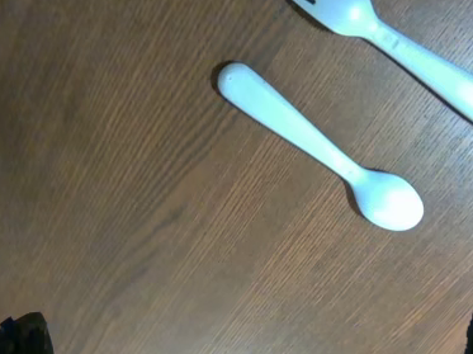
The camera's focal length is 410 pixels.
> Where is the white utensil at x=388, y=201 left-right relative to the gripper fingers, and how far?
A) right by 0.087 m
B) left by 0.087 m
A) right by 0.087 m
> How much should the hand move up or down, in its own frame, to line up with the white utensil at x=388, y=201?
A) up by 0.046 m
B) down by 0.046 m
B) down by 0.046 m
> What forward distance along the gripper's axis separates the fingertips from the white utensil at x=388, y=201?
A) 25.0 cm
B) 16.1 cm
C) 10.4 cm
B) 16.1 cm
